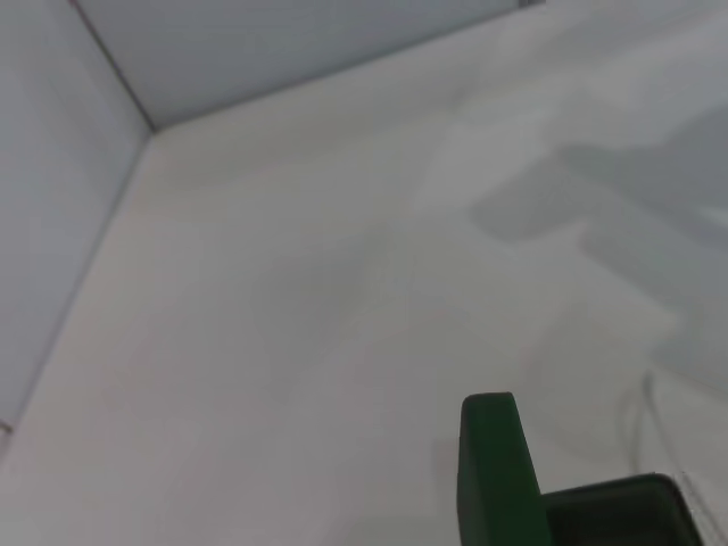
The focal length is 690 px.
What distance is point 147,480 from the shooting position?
1.264ft

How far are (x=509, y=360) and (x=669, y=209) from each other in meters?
0.141

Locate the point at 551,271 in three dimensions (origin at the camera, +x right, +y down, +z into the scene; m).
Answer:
(0.115, -0.003, 0.410)

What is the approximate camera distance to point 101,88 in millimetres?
649

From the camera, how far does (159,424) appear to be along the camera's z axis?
0.416 m

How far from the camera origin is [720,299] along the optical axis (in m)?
0.357

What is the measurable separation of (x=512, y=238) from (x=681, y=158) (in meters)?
0.118

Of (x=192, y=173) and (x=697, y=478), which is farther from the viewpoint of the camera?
(x=192, y=173)

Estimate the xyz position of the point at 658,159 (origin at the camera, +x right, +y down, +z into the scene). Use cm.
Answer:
(19.5, -7.5, 45.2)

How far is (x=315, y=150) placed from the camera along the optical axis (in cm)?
60.7

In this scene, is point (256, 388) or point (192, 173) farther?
point (192, 173)

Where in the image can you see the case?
[501, 484]

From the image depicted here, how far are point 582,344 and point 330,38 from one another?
43.5 centimetres

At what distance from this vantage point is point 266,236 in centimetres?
53.4

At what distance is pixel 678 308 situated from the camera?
0.361 meters

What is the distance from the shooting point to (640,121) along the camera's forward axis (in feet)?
1.596

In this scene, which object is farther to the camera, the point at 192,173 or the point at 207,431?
the point at 192,173

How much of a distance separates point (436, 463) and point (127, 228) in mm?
384
